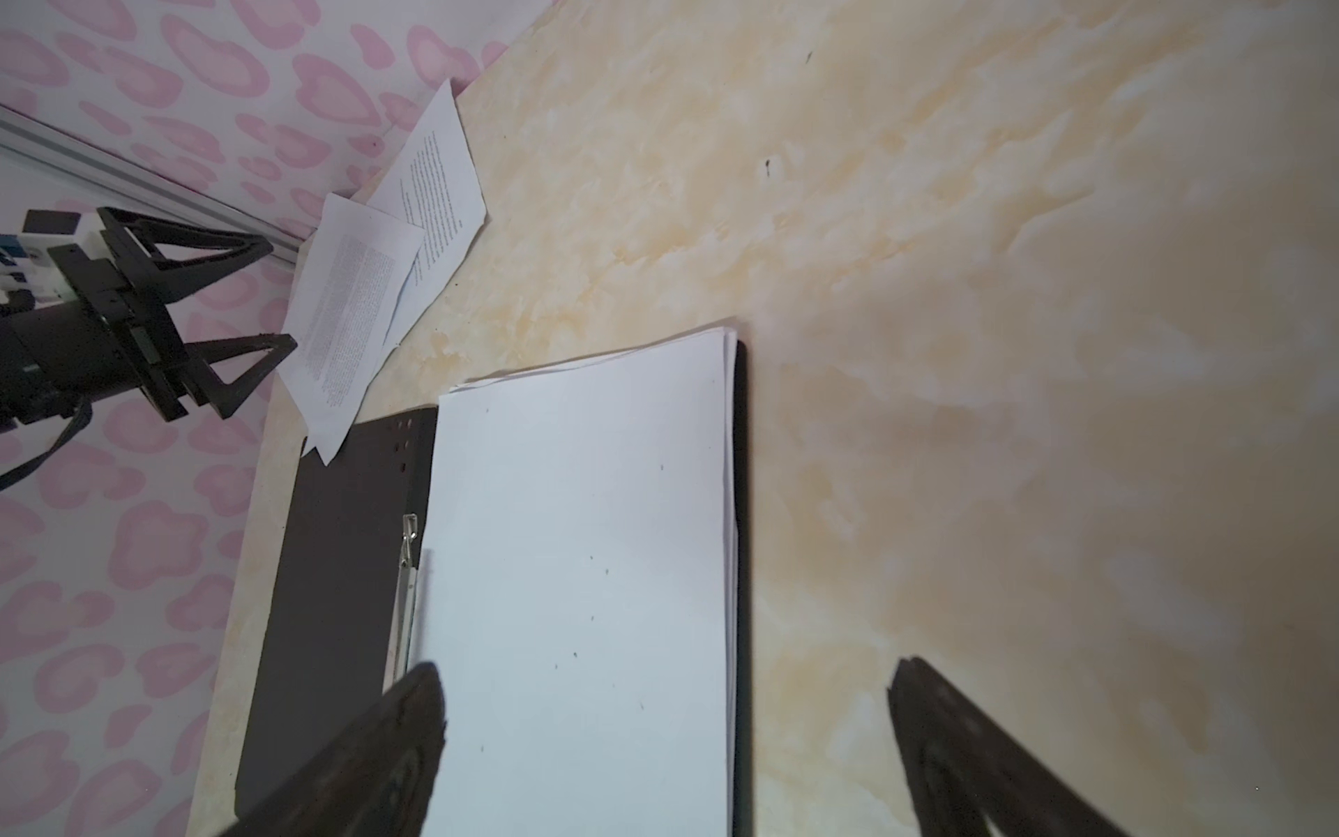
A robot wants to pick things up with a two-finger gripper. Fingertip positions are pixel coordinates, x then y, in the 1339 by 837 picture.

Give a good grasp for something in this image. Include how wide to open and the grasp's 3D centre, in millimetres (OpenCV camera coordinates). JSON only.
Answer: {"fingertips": [[388, 605], [439, 601]], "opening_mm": 61, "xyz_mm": [-162, 110, 299]}

